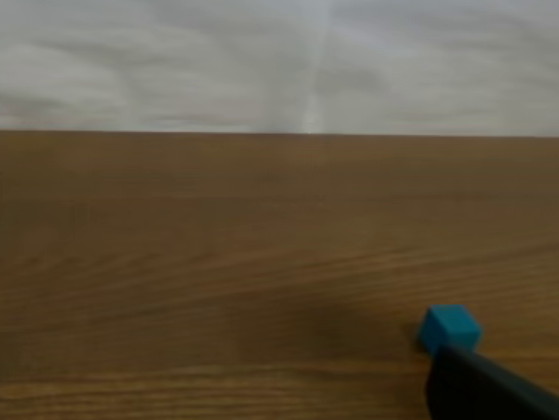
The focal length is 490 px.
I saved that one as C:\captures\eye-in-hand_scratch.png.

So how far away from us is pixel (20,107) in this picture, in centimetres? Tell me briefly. Roughly 55.3 cm.
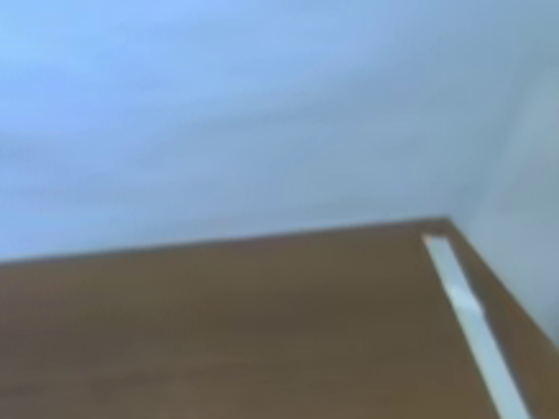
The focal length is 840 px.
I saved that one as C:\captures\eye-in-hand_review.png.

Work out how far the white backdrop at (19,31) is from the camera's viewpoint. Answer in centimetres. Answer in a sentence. The camera is 68.8 cm from the white backdrop at (19,31).
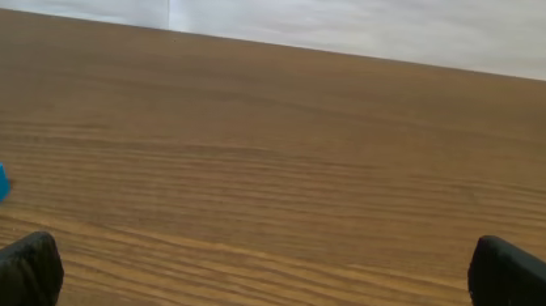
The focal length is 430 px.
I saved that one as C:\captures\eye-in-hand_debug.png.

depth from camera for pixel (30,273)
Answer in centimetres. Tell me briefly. About 8.8 cm.
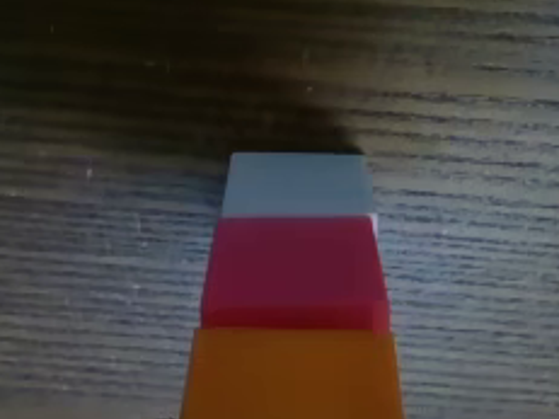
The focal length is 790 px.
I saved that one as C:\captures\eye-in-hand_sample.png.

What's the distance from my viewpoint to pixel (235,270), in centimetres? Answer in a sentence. The camera is 11.3 cm from pixel (235,270).
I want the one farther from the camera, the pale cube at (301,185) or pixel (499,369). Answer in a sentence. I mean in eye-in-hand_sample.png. Pixel (499,369) is more distant.
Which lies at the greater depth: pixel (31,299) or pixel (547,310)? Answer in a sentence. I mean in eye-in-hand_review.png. Pixel (547,310) is farther.
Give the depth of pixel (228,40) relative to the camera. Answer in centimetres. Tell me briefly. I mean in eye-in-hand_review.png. Around 76.5 cm.
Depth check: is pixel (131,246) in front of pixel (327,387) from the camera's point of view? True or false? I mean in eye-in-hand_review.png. false
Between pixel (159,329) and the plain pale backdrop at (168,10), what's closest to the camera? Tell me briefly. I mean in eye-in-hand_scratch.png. Pixel (159,329), I think.
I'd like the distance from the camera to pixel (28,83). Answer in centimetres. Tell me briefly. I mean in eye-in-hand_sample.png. 14.5 cm or so.
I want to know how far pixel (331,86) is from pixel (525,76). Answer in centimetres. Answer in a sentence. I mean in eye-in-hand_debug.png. The distance is about 29.6 cm.
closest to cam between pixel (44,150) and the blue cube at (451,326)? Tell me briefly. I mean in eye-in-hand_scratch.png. The blue cube at (451,326), I think.
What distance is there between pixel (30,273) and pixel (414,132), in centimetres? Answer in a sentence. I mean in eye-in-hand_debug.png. That's roughly 43.2 cm.
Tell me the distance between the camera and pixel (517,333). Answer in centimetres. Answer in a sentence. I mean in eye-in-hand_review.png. It's 85.5 cm away.
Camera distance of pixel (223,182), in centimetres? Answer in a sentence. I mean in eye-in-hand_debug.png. I'd say 37.5 cm.
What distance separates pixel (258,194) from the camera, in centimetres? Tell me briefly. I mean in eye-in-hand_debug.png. 36.7 cm from the camera.
